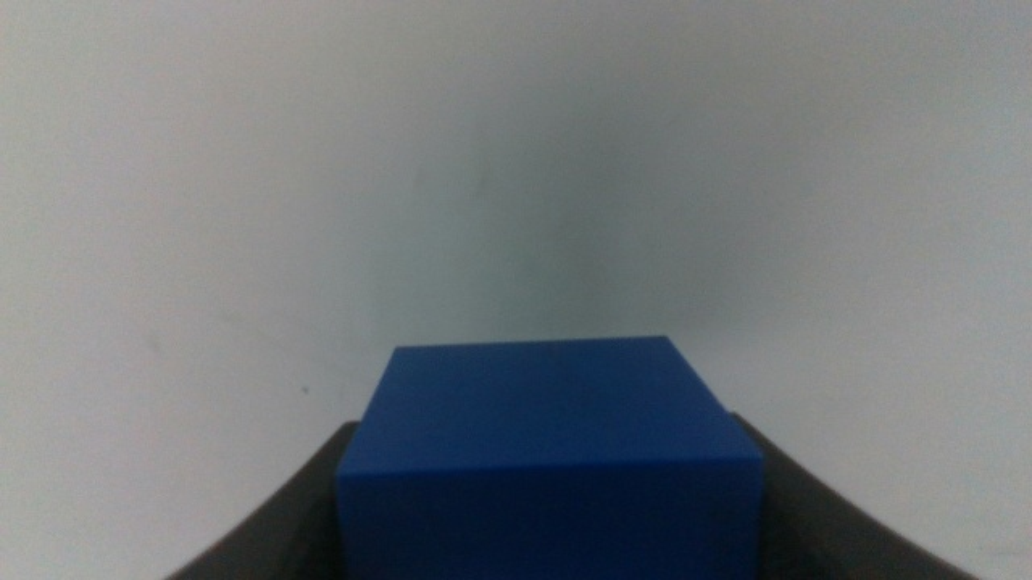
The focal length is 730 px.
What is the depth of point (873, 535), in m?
0.079
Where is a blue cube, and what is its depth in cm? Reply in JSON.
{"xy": [550, 459], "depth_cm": 9.3}
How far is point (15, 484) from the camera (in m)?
0.172
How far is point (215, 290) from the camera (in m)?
0.162
